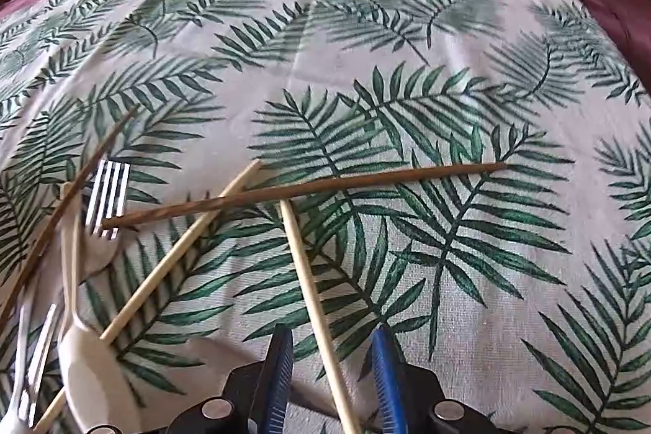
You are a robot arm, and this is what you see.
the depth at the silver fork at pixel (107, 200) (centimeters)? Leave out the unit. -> 18.2
